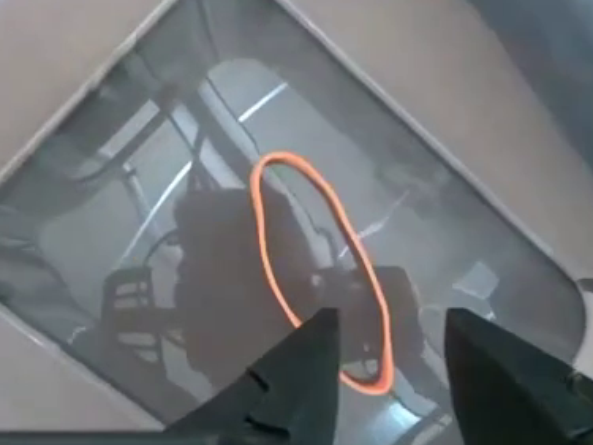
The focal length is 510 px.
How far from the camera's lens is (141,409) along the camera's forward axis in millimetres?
154

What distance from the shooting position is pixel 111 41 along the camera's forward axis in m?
0.15

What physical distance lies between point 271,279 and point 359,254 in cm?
2.9

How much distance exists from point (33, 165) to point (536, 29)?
15.8cm

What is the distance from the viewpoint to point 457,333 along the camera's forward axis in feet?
0.30

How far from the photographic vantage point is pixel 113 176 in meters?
0.15

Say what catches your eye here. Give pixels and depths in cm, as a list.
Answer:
- small translucent smoky-grey plastic bin (70, 159): 15.3 cm

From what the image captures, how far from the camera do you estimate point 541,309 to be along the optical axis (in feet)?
0.54

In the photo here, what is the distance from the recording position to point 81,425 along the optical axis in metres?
0.15

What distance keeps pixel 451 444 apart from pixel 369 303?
5.6 cm

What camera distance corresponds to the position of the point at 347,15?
0.16 meters

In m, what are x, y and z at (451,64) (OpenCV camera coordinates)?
(0.050, -0.051, 0.162)

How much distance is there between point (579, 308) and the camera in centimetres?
16.6

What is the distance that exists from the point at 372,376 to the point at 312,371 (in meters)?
0.09

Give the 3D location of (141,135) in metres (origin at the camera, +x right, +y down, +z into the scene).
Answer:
(-0.045, -0.025, 0.155)
